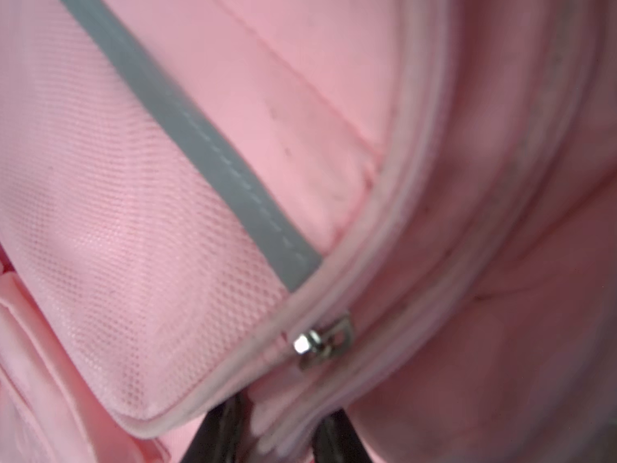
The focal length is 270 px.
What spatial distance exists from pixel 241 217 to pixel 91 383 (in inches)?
3.24

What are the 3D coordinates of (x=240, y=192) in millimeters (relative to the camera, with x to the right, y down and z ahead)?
(-16, -8, 60)

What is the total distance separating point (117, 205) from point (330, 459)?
8.5cm

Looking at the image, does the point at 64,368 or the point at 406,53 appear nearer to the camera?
the point at 406,53

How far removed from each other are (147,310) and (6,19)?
10.7 cm

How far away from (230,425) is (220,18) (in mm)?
92

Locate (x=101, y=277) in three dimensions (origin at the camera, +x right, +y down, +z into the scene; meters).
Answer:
(-0.068, 0.014, 0.081)

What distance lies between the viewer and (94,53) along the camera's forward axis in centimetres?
7.2

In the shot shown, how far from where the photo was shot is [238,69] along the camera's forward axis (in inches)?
2.32

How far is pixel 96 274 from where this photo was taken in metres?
0.082

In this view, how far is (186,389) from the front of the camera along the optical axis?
0.250 ft

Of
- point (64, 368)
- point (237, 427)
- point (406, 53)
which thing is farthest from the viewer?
point (64, 368)

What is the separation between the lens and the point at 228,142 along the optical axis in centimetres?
5.9

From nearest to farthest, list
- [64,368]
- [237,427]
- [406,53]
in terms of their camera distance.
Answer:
[406,53]
[237,427]
[64,368]

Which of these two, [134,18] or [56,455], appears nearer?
[134,18]

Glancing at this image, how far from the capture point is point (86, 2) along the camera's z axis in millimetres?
68

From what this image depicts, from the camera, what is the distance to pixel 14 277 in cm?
10.4

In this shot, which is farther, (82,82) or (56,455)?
(56,455)

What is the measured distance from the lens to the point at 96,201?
7.8 cm

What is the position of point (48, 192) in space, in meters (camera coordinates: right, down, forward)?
(-0.091, -0.013, 0.085)

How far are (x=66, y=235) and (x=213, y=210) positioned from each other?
0.064m

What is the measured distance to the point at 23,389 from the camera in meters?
0.108

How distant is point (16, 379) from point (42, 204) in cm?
8.4
